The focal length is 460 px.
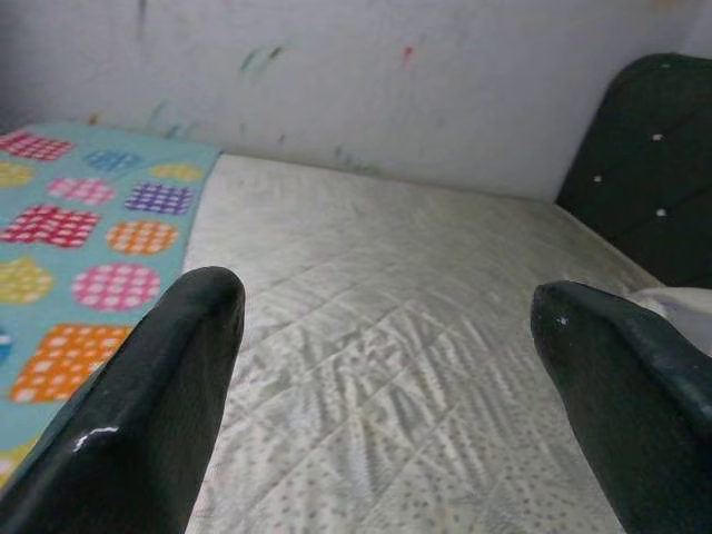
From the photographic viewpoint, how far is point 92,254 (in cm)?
78.3

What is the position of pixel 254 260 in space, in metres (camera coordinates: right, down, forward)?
(-0.206, -0.016, 0.886)

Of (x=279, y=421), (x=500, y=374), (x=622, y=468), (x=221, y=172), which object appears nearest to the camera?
(x=622, y=468)

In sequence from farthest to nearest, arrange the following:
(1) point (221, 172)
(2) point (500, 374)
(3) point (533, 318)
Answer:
(1) point (221, 172)
(2) point (500, 374)
(3) point (533, 318)

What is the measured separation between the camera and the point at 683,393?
0.062 metres

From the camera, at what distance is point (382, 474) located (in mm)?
543

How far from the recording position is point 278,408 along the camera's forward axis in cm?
59.5

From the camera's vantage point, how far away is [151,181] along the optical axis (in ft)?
3.475

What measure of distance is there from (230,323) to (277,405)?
54.1 centimetres

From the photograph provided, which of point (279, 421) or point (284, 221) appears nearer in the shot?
point (279, 421)

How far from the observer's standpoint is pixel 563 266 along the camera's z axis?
120.2 cm

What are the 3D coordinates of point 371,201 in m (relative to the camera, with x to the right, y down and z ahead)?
(0.033, -0.190, 1.280)

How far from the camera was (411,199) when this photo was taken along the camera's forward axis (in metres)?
1.364

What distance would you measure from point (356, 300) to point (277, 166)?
2.169 ft

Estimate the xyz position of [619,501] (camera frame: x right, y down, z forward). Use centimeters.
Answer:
(4.2, 3.7, 7.3)

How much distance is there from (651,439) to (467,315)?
2.746 feet

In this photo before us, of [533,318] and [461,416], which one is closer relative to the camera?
[533,318]

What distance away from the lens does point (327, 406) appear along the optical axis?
616 millimetres

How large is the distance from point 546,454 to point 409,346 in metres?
0.255

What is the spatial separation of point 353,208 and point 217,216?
0.366 m

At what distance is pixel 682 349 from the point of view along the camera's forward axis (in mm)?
68

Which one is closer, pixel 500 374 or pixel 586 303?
pixel 586 303

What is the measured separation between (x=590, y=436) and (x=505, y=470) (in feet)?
1.888
